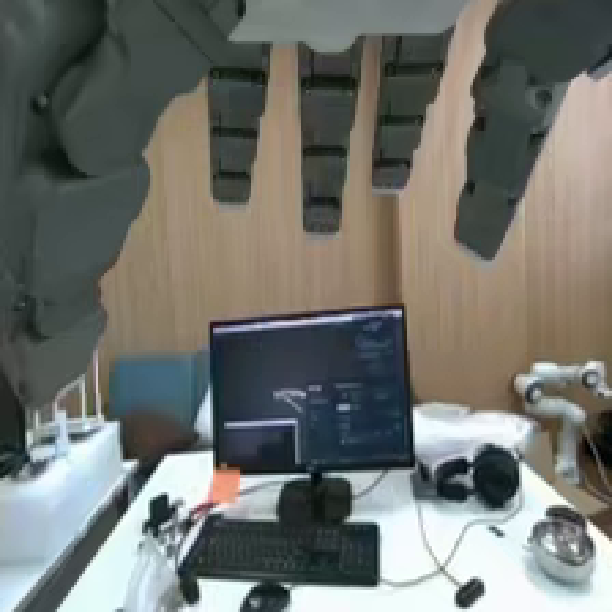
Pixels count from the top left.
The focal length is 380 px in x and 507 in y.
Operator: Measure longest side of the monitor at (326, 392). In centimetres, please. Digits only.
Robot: 52.5
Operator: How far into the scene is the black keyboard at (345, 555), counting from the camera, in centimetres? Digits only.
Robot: 81.9
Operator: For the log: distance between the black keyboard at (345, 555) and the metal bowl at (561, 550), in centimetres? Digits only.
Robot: 43.2
